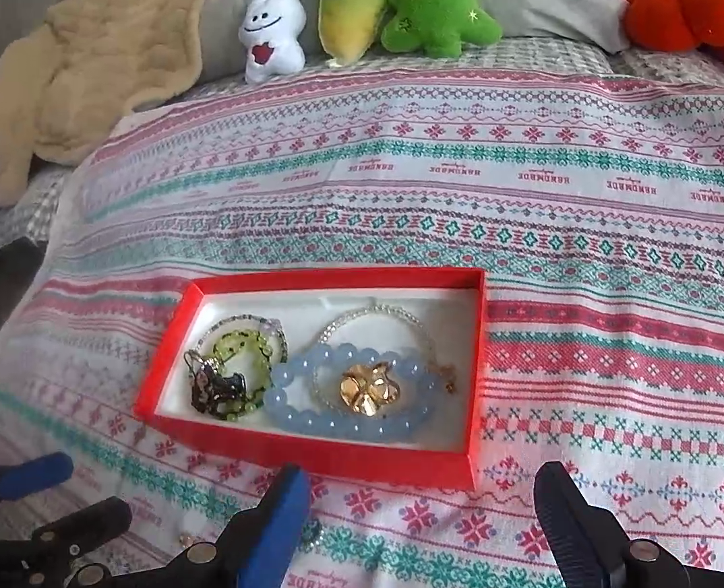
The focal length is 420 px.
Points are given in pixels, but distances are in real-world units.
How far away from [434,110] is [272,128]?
0.181m

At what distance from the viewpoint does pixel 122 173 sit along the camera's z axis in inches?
21.21

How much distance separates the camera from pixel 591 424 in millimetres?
170

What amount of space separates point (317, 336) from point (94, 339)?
23.8cm

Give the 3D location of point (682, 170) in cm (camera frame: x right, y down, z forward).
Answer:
(24.9, -11.4, 25.2)

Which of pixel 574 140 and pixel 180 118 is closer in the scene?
pixel 574 140

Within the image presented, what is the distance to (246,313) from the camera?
0.243 m

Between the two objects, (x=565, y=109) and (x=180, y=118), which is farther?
(x=180, y=118)

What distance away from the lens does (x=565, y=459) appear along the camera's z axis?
16.5 cm

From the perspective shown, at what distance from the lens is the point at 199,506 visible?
0.683 ft

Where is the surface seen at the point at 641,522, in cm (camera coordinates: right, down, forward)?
(12.6, 10.1, 13.6)

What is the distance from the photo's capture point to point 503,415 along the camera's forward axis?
195 mm

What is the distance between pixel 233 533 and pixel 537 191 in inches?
11.81

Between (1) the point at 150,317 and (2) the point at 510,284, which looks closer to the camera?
(2) the point at 510,284

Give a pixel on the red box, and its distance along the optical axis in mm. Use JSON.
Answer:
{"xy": [314, 452], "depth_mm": 171}

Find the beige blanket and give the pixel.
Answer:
(105,58)

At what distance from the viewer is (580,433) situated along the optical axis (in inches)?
6.66

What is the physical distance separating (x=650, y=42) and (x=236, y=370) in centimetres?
74.4

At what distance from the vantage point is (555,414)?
0.181 m
